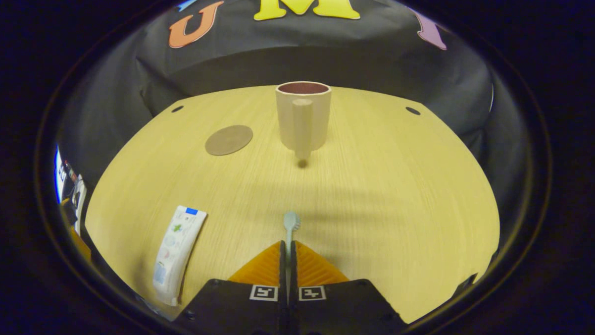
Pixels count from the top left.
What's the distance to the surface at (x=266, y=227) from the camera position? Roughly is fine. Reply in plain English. Judging by eye, the surface at (x=266, y=227) is 152 mm from the camera.
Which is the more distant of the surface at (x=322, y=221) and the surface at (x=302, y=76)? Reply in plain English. Measured from the camera, the farther of the surface at (x=322, y=221) and the surface at (x=302, y=76) is the surface at (x=302, y=76).
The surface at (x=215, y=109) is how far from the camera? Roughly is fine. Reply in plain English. Looking through the camera, the surface at (x=215, y=109) is about 373 mm away.
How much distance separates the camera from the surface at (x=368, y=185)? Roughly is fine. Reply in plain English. The z-distance from the camera to the surface at (x=368, y=185) is 190 mm.
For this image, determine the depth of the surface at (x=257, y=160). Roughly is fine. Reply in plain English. The camera depth at the surface at (x=257, y=160) is 224 mm.
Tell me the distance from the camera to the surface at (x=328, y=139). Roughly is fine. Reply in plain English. The estimated depth of the surface at (x=328, y=139) from the camera is 258 mm.
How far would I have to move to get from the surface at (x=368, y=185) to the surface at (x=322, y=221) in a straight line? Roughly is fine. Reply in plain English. In the real scene, the surface at (x=368, y=185) and the surface at (x=322, y=221) are separated by 82 mm, point to point.
